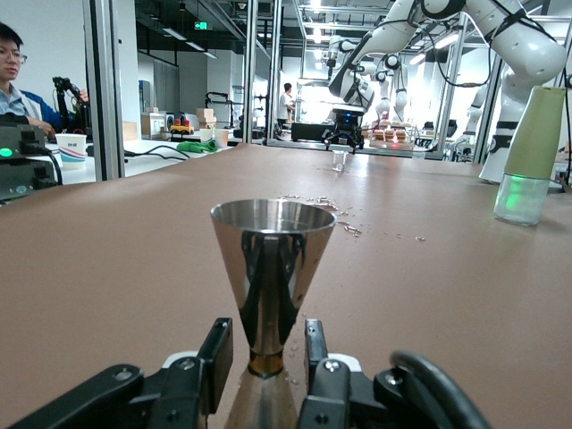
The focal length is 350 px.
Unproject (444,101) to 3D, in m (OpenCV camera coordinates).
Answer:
(1.007, -0.755, 2.223)

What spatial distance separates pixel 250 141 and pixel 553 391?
1717 mm

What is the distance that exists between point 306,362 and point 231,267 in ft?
0.180

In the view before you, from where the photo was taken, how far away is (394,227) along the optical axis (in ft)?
1.773

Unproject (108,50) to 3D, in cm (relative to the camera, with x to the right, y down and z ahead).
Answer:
(-32.3, -30.1, 61.6)

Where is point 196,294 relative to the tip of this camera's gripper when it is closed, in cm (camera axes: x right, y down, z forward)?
(-6.9, 0.3, 13.4)

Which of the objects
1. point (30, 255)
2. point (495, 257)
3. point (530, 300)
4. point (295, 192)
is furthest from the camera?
point (295, 192)

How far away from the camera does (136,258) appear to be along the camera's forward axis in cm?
36.2

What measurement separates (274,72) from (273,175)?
1.565 meters

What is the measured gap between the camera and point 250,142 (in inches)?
71.60

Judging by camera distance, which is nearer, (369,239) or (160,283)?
(160,283)

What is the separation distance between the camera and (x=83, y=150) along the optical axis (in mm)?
925

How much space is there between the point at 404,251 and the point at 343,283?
138 millimetres

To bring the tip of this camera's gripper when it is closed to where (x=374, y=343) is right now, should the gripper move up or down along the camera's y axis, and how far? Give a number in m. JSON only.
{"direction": "down", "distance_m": 0.028}

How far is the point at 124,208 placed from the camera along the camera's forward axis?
1.746 feet

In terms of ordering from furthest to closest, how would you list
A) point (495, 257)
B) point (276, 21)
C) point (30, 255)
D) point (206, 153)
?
point (276, 21) > point (206, 153) > point (495, 257) > point (30, 255)

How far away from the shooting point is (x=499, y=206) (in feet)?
2.083

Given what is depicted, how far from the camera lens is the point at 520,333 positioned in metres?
0.273

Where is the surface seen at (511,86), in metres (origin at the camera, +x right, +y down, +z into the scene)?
(0.663, -0.393, 1.020)

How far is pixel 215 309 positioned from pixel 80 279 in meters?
0.133

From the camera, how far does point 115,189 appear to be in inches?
25.25

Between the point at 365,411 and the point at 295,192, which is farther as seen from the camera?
the point at 295,192

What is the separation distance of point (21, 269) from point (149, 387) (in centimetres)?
29.2

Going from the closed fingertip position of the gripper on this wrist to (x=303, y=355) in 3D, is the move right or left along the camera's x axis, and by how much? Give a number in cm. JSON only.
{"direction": "right", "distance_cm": 2.0}

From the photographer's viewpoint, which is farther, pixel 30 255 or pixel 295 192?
pixel 295 192

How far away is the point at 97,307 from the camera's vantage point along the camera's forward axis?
27.0 cm

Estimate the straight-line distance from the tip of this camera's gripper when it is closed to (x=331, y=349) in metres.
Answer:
0.089
